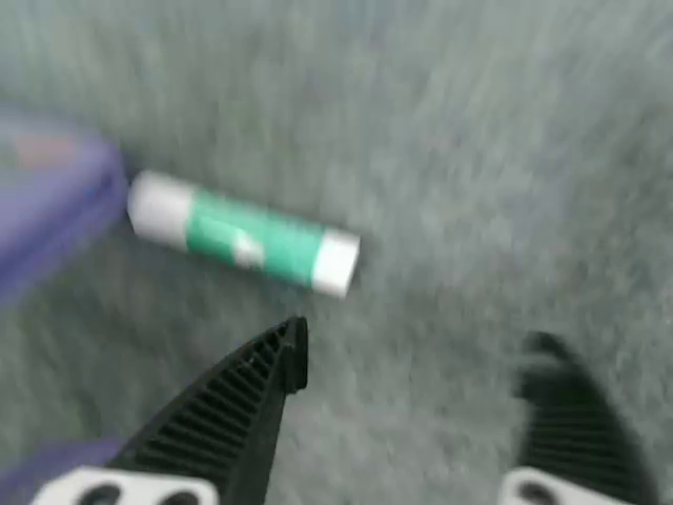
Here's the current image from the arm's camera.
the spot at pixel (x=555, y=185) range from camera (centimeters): 18.6
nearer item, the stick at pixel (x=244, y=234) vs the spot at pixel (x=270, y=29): stick at pixel (x=244, y=234)
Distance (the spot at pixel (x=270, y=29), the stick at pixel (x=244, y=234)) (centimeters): 9.3
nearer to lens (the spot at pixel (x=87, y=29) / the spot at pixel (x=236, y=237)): spot at pixel (x=236, y=237)
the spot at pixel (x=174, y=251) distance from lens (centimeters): 18.2
